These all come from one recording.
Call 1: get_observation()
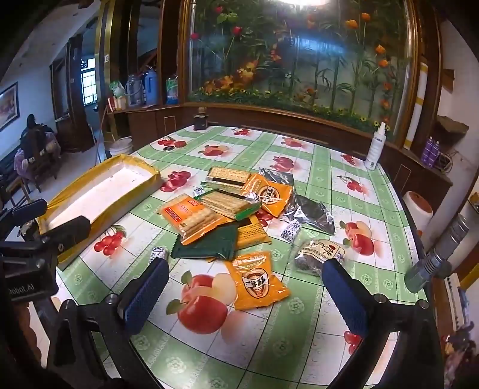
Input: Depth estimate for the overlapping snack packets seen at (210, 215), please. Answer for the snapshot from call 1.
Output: 0.259 meters
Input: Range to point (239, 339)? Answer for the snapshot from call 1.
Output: 0.166 meters
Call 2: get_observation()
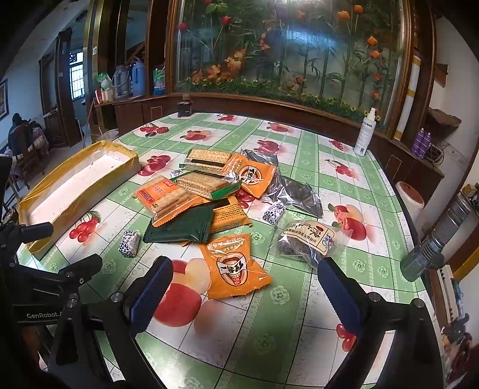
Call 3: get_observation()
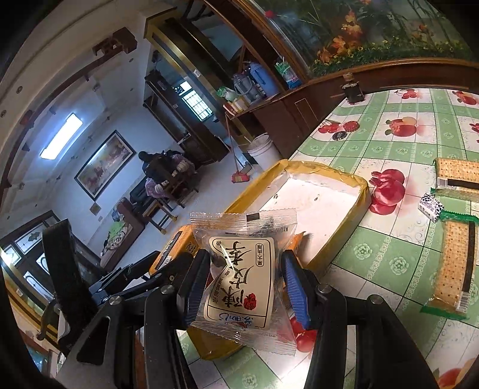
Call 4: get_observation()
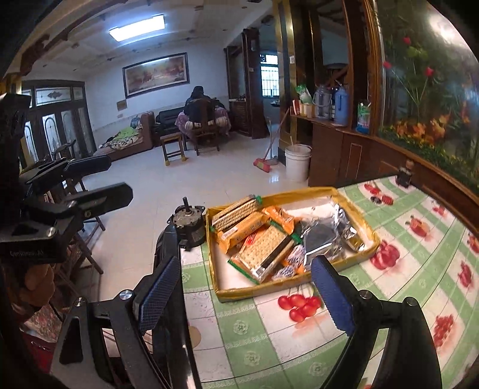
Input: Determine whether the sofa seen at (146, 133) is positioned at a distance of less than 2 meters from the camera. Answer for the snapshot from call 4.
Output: No
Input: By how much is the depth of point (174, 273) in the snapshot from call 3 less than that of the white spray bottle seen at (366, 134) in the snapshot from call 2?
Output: 0.309 meters
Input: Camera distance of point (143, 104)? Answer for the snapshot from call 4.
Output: 3.831 meters
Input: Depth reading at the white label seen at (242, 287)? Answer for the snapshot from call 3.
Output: 0.102 meters
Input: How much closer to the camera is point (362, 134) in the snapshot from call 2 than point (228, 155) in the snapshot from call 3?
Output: 3.223 meters
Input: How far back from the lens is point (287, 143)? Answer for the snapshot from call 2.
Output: 0.495 meters
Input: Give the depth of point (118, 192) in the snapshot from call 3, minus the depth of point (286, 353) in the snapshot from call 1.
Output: 3.978 meters
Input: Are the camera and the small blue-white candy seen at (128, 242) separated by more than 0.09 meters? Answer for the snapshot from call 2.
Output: Yes
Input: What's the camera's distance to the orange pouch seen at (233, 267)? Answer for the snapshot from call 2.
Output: 0.185 meters
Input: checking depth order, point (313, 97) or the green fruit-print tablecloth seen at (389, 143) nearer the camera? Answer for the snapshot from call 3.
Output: The green fruit-print tablecloth seen at (389, 143)
